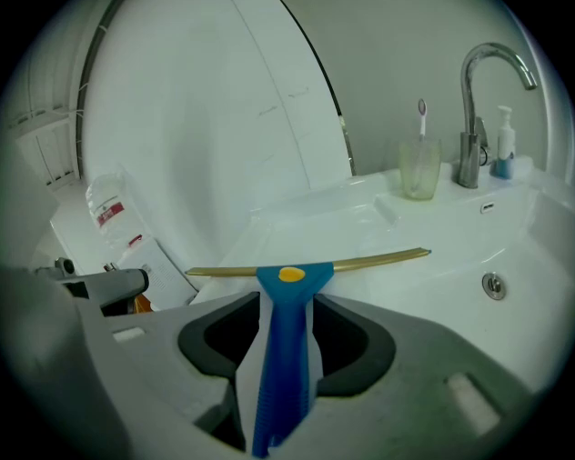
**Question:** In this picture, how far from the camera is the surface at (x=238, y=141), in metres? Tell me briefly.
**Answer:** The z-distance from the camera to the surface at (x=238, y=141) is 0.274 metres.

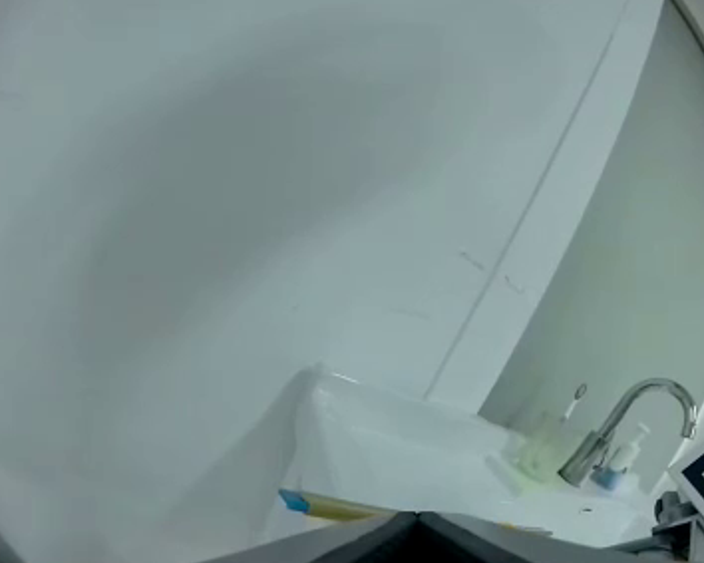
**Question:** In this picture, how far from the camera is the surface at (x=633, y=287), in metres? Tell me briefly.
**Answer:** The z-distance from the camera to the surface at (x=633, y=287) is 0.575 metres.

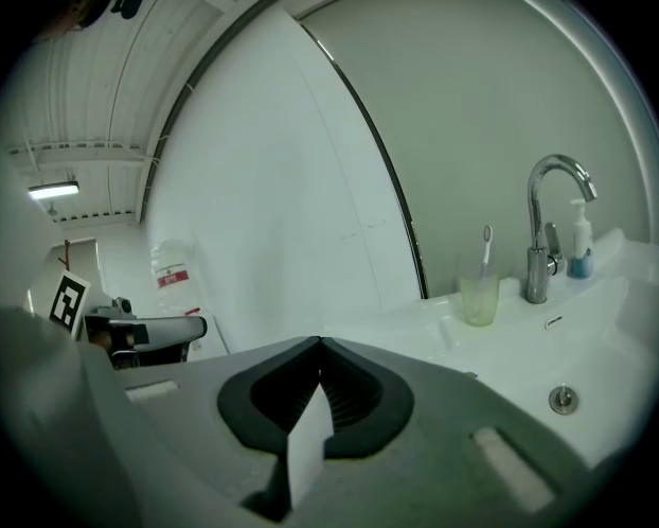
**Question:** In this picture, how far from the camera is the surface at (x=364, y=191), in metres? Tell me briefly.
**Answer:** The z-distance from the camera to the surface at (x=364, y=191) is 0.341 metres.

